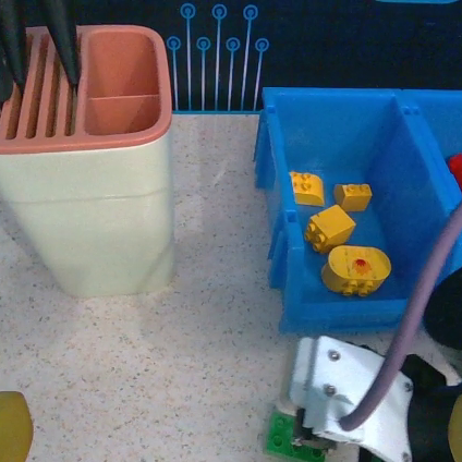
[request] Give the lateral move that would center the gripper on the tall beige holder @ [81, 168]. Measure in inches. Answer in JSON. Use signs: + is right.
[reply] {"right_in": -4.0}
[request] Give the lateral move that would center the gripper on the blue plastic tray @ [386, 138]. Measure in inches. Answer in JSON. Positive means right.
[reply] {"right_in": 6.3}
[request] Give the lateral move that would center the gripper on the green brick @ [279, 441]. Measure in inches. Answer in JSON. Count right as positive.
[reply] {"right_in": 1.3}
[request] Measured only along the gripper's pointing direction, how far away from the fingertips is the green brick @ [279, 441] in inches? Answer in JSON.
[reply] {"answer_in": 6.7}
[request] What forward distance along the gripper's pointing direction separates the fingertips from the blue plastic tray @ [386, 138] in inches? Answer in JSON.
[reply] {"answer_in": 16.0}
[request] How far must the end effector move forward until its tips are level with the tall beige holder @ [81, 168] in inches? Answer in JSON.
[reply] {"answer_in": 7.8}
